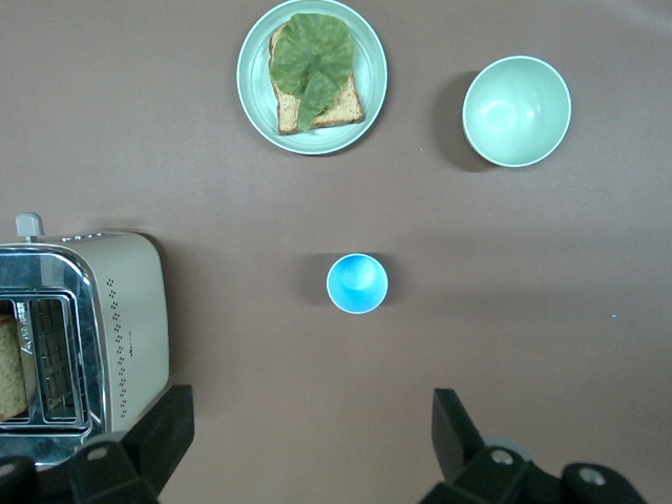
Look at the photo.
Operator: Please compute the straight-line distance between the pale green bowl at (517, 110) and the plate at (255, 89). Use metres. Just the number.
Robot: 0.357
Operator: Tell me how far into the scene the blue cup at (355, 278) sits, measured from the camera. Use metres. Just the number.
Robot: 0.589
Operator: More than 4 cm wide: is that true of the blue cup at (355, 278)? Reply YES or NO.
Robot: YES
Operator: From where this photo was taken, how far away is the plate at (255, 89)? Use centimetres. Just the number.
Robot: 55.1
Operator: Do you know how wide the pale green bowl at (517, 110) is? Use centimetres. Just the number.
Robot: 13.2
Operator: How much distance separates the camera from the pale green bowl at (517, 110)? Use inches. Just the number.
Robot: 21.7
